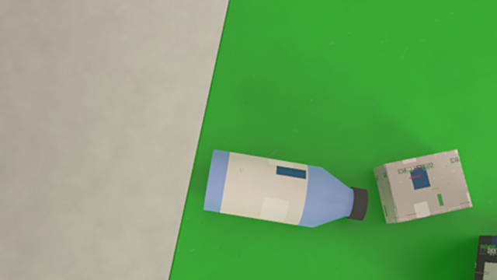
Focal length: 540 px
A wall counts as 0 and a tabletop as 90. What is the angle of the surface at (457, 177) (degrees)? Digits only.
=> 90
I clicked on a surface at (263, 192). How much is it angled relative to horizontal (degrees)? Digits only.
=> 13
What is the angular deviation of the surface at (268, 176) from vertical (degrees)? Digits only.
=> 74
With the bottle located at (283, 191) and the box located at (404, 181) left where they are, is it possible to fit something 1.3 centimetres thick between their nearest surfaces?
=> Yep
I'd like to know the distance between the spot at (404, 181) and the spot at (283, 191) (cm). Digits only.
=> 11.7
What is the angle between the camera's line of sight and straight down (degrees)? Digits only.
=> 11
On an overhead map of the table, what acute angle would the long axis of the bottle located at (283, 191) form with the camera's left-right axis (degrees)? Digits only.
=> 9
